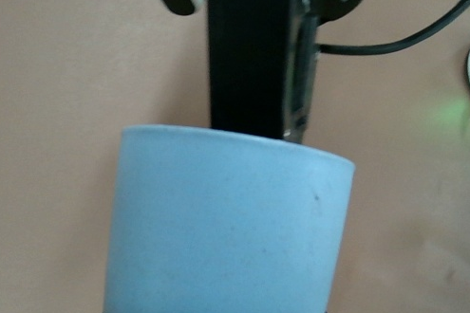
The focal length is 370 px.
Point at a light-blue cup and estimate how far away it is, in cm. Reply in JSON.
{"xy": [229, 219], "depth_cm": 10.6}
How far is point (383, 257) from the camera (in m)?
0.56
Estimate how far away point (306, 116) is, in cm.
16.6
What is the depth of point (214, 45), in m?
0.13
